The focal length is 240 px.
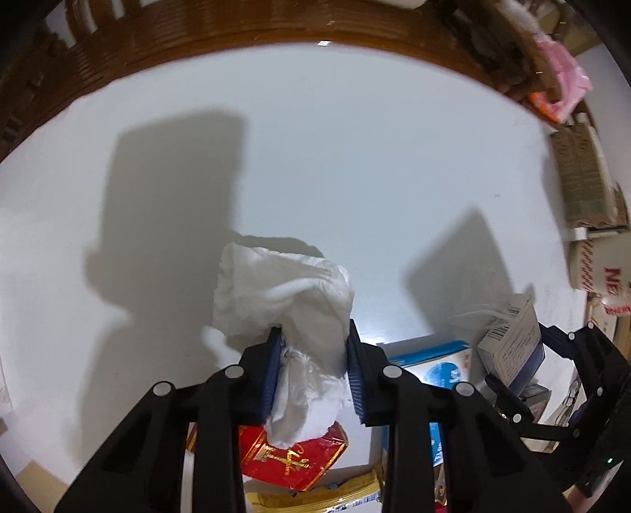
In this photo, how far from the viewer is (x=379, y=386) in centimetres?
7.2

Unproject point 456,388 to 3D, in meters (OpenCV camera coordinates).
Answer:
(0.049, 0.042, 0.064)

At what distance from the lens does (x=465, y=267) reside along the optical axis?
156mm

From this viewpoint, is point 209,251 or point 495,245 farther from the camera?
point 495,245

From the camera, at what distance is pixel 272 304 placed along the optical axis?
3.95 inches

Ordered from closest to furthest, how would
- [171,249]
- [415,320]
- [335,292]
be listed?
1. [335,292]
2. [171,249]
3. [415,320]

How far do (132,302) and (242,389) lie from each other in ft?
0.343

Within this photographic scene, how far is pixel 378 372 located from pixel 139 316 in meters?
0.140

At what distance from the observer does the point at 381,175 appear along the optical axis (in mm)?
145

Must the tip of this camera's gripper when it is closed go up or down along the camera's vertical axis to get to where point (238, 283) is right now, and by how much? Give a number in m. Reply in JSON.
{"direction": "up", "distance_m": 0.027}

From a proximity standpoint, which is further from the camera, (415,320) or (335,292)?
(415,320)

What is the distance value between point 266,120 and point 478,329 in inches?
8.72

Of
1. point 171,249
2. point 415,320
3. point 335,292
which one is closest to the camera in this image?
point 335,292

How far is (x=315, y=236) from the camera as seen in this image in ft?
0.455

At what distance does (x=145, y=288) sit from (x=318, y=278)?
0.352ft

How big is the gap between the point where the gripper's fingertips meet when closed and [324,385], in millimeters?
40

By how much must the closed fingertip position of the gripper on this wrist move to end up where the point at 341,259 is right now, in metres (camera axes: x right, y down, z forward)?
(0.017, -0.038, 0.011)

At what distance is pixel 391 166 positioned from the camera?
0.478 feet

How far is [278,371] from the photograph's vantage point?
3.67 inches

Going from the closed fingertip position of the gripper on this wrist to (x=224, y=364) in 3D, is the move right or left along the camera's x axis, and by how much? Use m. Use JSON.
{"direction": "left", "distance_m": 0.053}

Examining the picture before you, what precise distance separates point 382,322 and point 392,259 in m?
0.040

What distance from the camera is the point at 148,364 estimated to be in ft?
0.401

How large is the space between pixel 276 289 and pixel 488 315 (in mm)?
177

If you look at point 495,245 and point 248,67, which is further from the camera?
point 495,245

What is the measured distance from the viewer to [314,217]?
5.44 inches

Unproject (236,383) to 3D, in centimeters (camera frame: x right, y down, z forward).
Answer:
(-2.6, 3.9, 7.0)

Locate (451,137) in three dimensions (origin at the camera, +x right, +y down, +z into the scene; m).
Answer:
(0.113, -0.104, 0.155)
